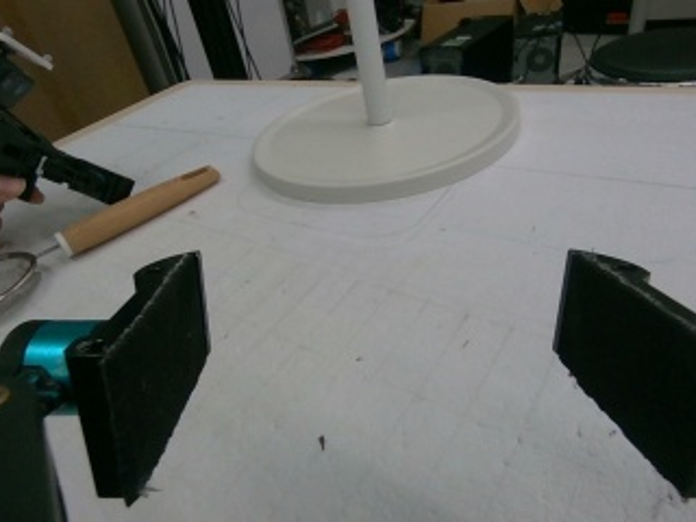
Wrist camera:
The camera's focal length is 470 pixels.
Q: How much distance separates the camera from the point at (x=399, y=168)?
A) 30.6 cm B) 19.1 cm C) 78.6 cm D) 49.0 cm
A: A
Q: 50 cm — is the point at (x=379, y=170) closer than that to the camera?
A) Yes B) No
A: A
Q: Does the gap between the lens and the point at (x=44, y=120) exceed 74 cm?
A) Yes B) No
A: A
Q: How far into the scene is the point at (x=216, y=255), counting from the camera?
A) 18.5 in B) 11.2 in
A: B
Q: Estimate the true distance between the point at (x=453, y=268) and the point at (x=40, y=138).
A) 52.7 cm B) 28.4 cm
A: B
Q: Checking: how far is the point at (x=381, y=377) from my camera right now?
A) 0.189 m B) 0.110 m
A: A
